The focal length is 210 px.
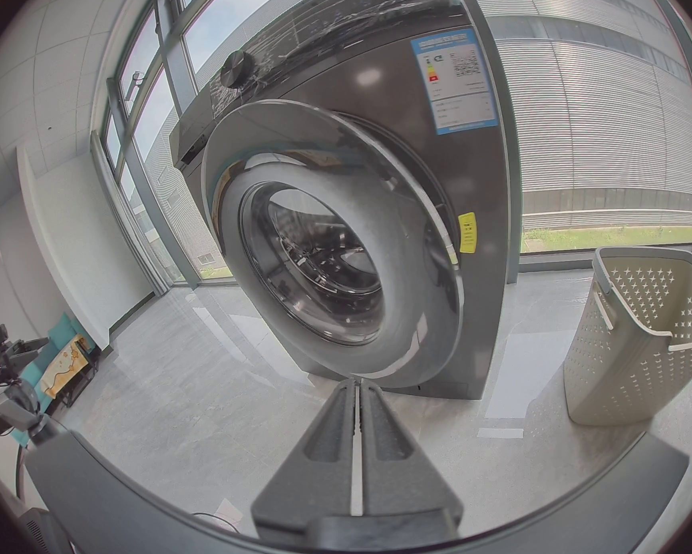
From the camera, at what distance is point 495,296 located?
0.261 metres

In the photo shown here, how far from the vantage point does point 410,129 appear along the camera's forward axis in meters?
0.189

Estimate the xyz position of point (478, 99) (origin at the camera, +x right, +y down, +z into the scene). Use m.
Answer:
(0.131, -0.177, 0.143)

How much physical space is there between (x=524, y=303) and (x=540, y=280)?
0.173 m

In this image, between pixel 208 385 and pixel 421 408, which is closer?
pixel 421 408

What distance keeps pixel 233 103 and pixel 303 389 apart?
781 mm

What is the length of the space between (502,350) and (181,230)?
2680 mm

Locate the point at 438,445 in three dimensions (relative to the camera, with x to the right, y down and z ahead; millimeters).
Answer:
(219, 407, 390)

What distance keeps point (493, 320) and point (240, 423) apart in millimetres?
817

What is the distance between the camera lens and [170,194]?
5.226 ft

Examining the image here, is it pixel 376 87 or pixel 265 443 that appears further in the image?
pixel 265 443

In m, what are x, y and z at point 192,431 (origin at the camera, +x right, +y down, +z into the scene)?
(-0.612, 0.617, 0.599)

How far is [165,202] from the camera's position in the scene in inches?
66.89

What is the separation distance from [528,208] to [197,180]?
3.541ft

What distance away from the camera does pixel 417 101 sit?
16.8cm

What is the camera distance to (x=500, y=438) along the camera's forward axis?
13.31 inches

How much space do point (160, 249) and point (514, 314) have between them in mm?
3930

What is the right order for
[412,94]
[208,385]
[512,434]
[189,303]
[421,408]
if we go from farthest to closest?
[189,303], [208,385], [421,408], [512,434], [412,94]

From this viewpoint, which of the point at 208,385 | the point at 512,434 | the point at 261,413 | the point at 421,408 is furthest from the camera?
the point at 208,385

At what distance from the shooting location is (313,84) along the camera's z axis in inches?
7.47

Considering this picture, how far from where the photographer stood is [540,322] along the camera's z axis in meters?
0.526

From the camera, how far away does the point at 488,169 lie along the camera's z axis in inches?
7.09

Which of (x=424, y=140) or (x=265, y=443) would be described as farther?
(x=265, y=443)
